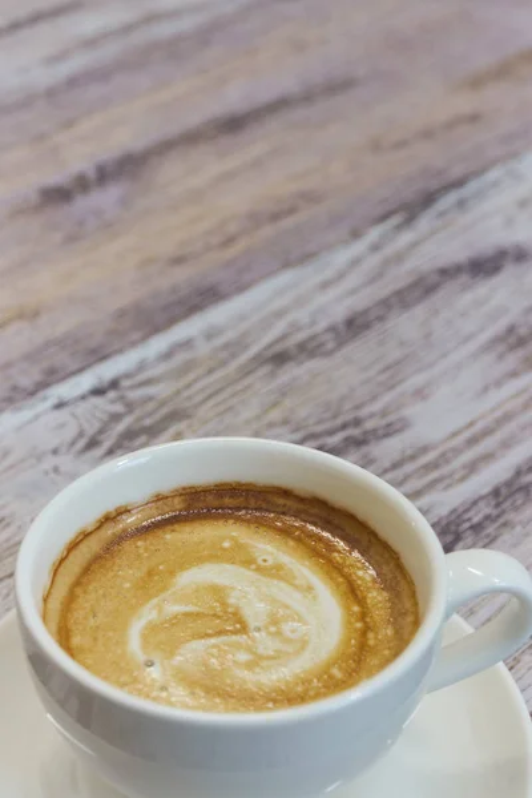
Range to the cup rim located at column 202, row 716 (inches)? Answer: Roughly 12.8 in from the viewpoint.
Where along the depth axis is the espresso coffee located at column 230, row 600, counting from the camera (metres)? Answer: I'd estimate 0.371 m.
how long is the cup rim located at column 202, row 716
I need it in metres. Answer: 0.087 m or so.
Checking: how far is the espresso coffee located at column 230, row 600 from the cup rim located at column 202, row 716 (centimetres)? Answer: Close to 4.9 cm.
